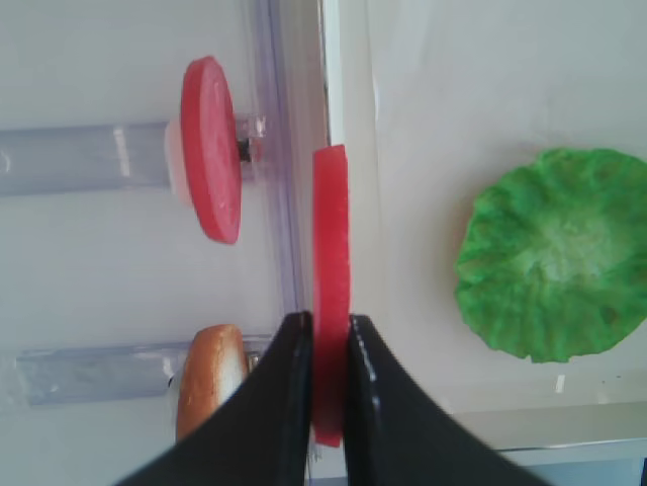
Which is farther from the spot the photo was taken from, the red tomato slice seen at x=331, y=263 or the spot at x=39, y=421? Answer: It's the spot at x=39, y=421.
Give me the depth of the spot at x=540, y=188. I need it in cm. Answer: The camera is 24.8 cm from the spot at x=540, y=188.
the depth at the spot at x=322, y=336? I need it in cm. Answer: 10.1 cm.
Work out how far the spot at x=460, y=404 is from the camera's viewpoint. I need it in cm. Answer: It's 30.8 cm away.
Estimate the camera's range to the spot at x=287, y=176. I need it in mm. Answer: Depth: 263 mm.
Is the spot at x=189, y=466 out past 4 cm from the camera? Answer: yes
